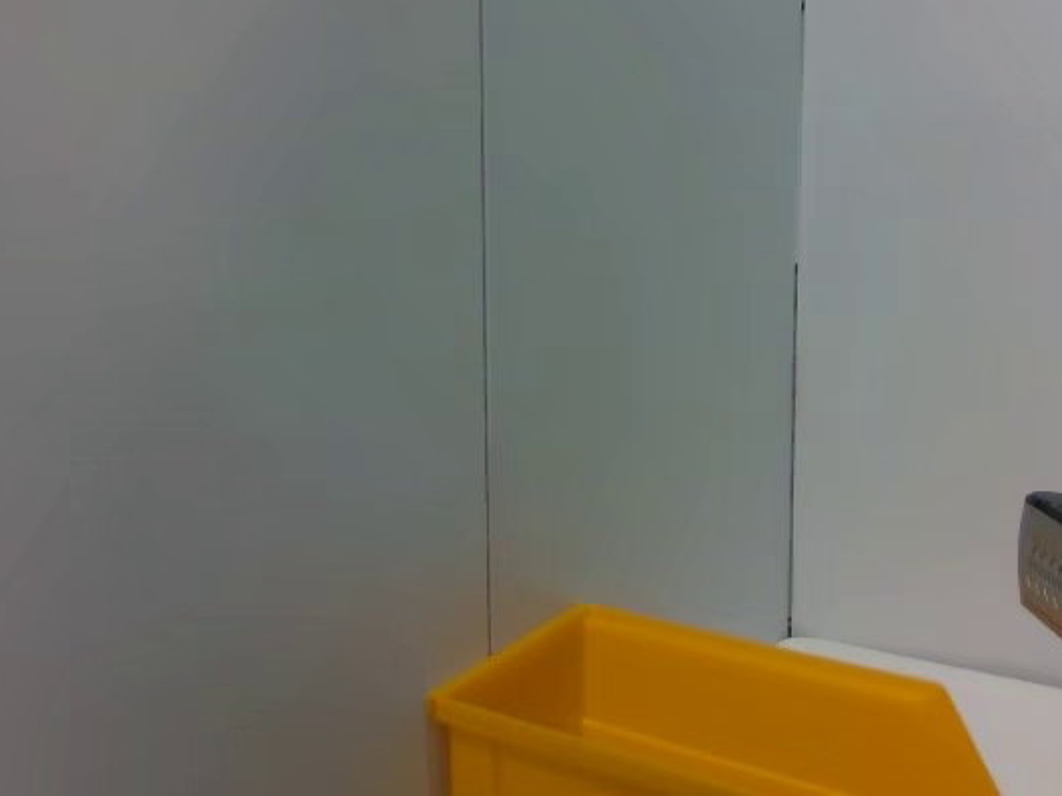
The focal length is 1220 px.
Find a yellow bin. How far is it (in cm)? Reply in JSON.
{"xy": [608, 704], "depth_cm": 63.0}
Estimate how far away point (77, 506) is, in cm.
37.5
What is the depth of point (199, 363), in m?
0.411
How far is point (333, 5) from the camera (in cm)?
45.3
